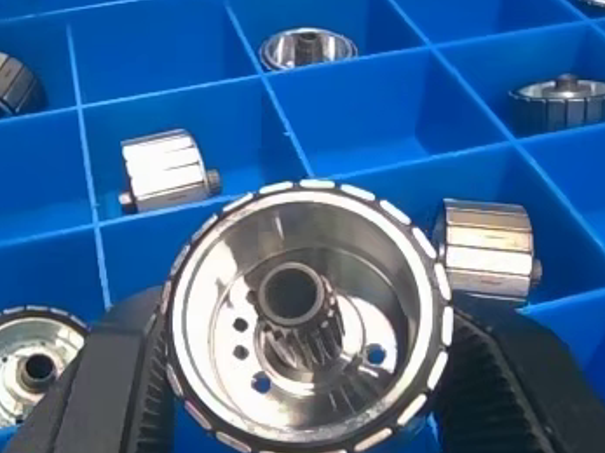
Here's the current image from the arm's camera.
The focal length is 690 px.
[request] Could you check which is nearer to the camera, the point at <314, 439> or the point at <51, 208>?
[reply] point at <314, 439>
[request] depth from camera for the point at <332, 260>
Use inches. Round it. Just the number.
[reply] 4
[request] How far is the point at <511, 279> from me, looking through this camera (inches)? Round it. Just the number.
[reply] 6
